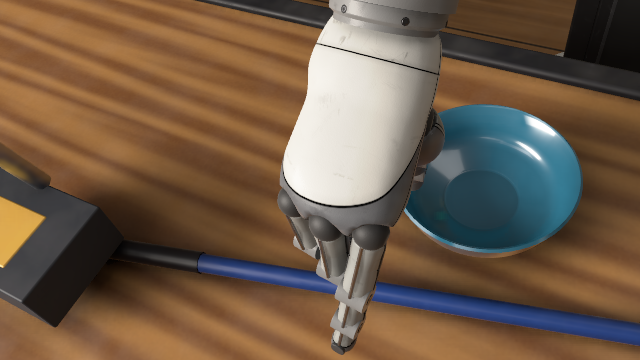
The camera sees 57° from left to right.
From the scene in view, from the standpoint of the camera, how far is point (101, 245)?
486 mm

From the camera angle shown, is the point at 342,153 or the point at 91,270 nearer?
the point at 342,153

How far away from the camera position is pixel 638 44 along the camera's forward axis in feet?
3.174

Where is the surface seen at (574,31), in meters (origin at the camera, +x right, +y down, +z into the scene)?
(0.433, -0.253, 1.005)

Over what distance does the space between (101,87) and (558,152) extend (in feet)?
1.579

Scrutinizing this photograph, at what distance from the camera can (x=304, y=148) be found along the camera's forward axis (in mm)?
292

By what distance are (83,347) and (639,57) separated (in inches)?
37.28

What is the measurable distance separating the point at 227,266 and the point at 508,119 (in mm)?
266

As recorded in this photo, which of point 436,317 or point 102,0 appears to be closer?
point 436,317

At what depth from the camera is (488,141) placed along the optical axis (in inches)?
20.30

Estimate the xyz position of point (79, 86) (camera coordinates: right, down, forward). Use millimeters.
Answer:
(-272, -106, 668)

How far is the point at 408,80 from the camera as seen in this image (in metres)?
0.280

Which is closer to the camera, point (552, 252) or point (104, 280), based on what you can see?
point (552, 252)

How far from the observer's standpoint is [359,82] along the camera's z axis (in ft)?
0.928

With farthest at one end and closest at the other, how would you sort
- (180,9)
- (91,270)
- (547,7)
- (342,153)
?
(547,7) → (180,9) → (91,270) → (342,153)

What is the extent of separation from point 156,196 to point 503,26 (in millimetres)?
1408

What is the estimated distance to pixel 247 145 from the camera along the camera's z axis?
57.8 centimetres

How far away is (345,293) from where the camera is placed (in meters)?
0.317

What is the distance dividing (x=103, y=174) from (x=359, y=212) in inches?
15.09

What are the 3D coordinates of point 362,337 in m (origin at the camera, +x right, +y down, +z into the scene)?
(0.032, 0.119, 0.447)

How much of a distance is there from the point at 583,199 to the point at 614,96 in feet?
0.401

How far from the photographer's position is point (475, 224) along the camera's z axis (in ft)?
1.579

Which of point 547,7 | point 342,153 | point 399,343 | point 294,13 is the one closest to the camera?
point 342,153
